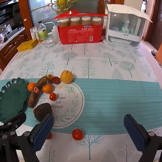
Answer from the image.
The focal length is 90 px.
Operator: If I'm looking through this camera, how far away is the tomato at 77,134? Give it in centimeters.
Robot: 23.5 cm
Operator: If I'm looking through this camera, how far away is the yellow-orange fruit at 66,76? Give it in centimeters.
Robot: 33.5 cm
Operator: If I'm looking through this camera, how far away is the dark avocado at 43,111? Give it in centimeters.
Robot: 24.6 cm
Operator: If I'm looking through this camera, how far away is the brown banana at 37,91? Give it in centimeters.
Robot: 31.0 cm
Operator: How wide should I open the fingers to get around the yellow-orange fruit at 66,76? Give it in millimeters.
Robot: 51 mm
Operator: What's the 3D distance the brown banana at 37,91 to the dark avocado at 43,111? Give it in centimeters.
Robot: 10.9 cm
